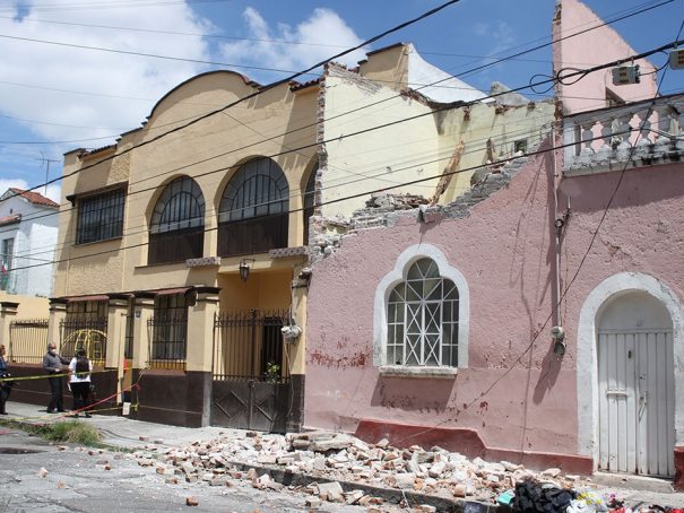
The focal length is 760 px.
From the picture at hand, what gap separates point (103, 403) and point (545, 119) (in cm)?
1301

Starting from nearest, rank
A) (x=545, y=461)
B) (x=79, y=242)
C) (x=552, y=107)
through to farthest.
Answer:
(x=545, y=461) < (x=552, y=107) < (x=79, y=242)

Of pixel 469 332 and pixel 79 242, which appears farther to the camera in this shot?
pixel 79 242

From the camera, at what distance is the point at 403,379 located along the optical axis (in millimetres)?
12944

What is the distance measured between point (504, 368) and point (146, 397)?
9.49 meters

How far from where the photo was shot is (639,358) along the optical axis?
1040 centimetres

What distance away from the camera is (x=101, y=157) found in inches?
916

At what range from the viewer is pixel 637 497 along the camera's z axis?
9352 millimetres

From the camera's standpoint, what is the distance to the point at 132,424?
56.2 ft

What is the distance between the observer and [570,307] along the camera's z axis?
11.0 m

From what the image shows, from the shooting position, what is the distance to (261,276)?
63.3 ft

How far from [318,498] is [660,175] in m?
6.34

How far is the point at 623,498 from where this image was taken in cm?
922

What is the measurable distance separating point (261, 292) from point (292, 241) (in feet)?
9.52

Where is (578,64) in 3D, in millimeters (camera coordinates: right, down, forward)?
(4537, -3680, 14582)

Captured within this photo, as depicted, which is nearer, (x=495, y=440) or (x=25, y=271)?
(x=495, y=440)

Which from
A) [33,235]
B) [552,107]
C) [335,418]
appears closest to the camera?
[335,418]

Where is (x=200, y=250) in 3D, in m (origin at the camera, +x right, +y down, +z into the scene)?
(-3.66, -0.16, 19.55)

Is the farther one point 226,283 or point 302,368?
point 226,283

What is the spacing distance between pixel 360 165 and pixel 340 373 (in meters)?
4.92

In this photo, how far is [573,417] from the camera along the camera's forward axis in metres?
10.7

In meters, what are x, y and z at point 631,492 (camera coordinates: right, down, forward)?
(3.70, 3.02, 9.73)

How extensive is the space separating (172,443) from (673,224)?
31.9ft
